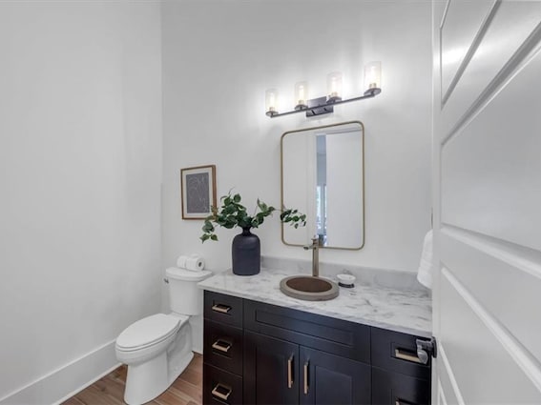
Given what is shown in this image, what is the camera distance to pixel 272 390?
1213 millimetres

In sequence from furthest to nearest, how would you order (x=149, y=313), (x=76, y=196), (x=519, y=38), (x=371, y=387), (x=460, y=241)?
(x=149, y=313)
(x=76, y=196)
(x=371, y=387)
(x=460, y=241)
(x=519, y=38)

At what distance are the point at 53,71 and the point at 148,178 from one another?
3.22ft

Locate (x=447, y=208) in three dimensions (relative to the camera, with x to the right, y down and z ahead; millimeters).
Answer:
(488, 16, 679)

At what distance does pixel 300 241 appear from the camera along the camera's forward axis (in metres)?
1.66

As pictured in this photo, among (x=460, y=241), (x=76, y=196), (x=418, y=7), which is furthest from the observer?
(x=76, y=196)

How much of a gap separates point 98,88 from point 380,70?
2.03 metres

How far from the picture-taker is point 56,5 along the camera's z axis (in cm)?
151

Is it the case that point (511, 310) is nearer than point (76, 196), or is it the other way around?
point (511, 310)

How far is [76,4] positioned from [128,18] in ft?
1.36

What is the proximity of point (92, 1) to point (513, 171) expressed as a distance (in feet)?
8.70

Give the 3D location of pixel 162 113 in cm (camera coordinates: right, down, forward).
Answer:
(-108, -88, 226)

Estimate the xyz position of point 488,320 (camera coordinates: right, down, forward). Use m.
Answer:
(0.38, 0.21, 0.43)

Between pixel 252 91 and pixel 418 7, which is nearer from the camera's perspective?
pixel 418 7

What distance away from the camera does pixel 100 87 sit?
1774 millimetres

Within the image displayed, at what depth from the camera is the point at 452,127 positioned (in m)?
0.63

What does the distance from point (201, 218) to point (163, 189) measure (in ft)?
1.95

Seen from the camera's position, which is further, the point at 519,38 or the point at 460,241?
the point at 460,241

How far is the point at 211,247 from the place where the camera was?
79.1 inches

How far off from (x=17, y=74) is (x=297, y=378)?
2373 millimetres

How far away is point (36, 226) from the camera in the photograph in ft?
4.68

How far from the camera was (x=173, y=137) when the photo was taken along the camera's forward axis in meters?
2.20

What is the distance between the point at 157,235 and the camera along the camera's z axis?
224cm
